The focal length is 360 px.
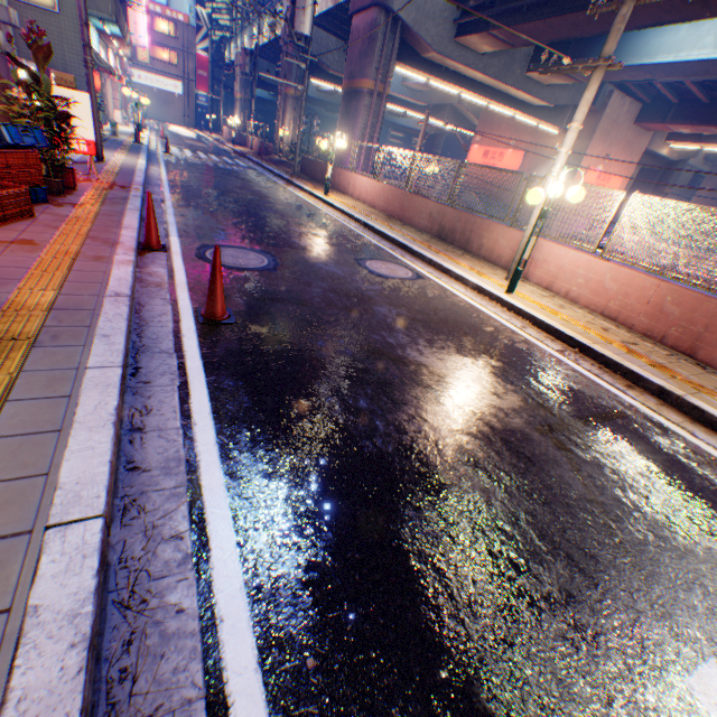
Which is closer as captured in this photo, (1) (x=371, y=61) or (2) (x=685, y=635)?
(2) (x=685, y=635)

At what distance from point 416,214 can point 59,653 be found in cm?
1307

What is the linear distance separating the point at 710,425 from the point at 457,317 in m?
3.51

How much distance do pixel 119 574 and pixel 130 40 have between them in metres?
33.0

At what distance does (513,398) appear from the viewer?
13.6 feet

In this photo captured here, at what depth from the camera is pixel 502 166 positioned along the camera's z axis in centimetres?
3127

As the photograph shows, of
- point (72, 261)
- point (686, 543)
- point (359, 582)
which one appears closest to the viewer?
point (359, 582)

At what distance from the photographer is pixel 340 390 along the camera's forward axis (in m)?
3.53

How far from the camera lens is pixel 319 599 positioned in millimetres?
1863

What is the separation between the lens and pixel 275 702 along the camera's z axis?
1488 mm

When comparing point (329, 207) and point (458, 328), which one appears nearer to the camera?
point (458, 328)

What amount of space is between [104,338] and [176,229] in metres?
4.91

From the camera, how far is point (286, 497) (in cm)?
235

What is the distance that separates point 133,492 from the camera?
2.13 metres

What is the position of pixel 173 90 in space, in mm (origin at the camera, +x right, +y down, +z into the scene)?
(-26005, -37632, 50281)

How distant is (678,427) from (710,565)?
7.59 feet

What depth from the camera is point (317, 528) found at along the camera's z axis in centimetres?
221

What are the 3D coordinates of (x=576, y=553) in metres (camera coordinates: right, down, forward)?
(1.49, 1.34, 2.46)

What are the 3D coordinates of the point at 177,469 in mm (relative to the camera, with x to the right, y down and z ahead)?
(-1181, 728, 2340)

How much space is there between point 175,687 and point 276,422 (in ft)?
5.54

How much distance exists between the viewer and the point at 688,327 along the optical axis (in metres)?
6.12

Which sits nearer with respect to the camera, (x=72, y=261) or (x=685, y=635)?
(x=685, y=635)

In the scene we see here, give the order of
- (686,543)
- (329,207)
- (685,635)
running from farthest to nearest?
(329,207), (686,543), (685,635)
